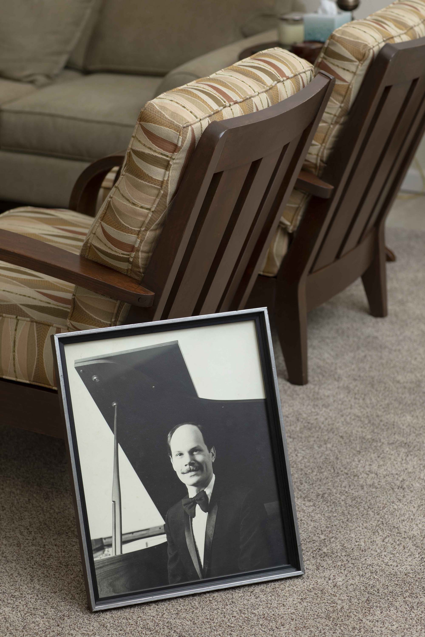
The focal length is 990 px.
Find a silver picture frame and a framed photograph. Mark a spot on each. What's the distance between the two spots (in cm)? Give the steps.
Silver picture frame: at (111, 417), depth ≈ 177.2 cm
Framed photograph: at (178, 456), depth ≈ 179.6 cm
Offset in the image plane ≈ 14.0 cm
Depth offset = 179.6 − 177.2 = 2.4 cm
Straight-line distance = √(offset in the image plane² + depth offset²) = √(14.0² + 2.4²) = 14.2 cm
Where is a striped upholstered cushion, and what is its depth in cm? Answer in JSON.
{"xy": [169, 161], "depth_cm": 167.5}
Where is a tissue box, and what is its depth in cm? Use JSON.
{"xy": [323, 25], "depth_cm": 298.1}
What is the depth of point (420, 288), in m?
3.168
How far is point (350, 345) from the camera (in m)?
2.779
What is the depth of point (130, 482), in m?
1.780
